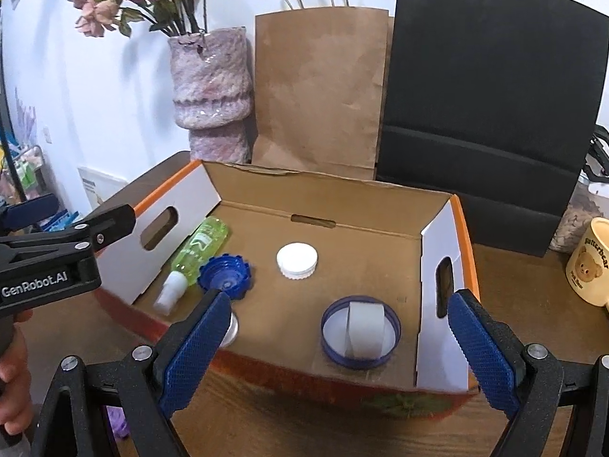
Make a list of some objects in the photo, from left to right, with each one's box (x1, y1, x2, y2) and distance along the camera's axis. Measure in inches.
1. cardboard box: [99, 159, 479, 406]; 13.4 in
2. white bottle cap: [153, 271, 188, 315]; 9.3 in
3. green plastic bottle: [154, 217, 228, 315]; 11.4 in
4. flower vase: [168, 27, 252, 163]; 13.7 in
5. blue round lid: [197, 254, 251, 300]; 10.8 in
6. white bottle cap: [277, 243, 318, 280]; 11.3 in
7. blue round lid: [320, 295, 402, 370]; 9.6 in

